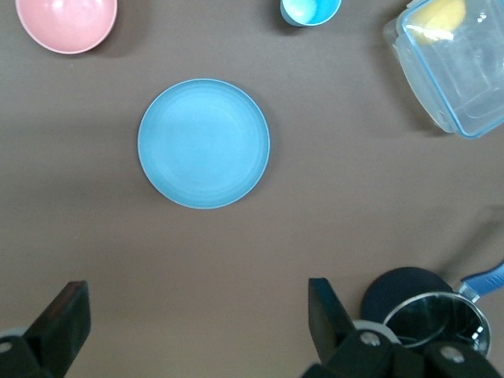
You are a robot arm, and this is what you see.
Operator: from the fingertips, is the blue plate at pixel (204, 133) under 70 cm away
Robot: Yes.
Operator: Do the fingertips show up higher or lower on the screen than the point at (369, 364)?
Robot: Higher.
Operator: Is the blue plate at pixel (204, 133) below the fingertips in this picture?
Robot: No.
